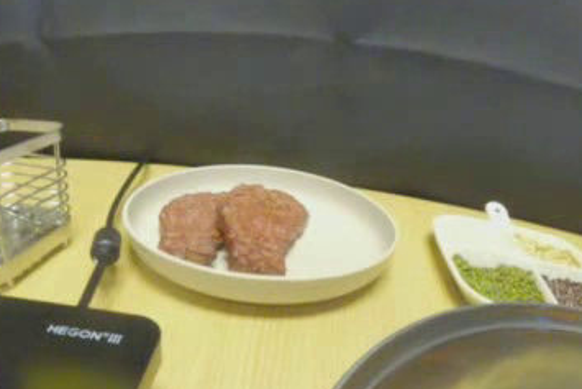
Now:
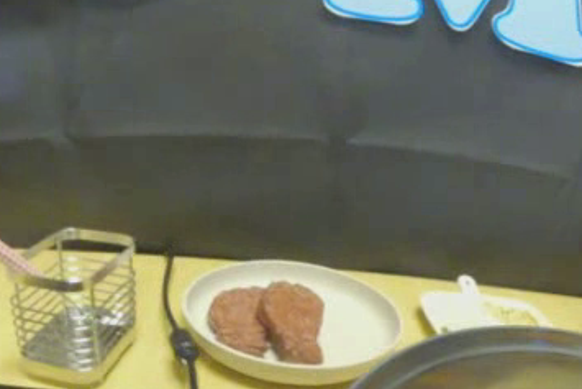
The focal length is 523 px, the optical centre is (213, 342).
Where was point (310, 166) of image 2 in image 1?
[310, 68]
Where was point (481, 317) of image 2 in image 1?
[508, 252]
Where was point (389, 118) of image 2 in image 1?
[403, 17]
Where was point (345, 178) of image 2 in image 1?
[351, 82]
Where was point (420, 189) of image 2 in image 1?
[442, 100]
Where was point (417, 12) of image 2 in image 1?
out of view
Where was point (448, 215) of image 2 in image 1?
[476, 134]
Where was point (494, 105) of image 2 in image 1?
[530, 12]
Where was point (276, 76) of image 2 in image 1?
out of view
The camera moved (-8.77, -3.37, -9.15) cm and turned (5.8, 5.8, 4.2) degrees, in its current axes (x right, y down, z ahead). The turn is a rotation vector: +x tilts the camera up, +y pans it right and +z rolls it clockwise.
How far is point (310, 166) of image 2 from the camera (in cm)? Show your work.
Match in image 1: (310, 68)
Lens distortion: too large to triangulate
Depth by eye ≈ 58.5 cm
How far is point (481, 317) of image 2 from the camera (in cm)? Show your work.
Match in image 1: (508, 252)
Lens distortion: too large to triangulate
Depth by eye ≈ 53.7 cm
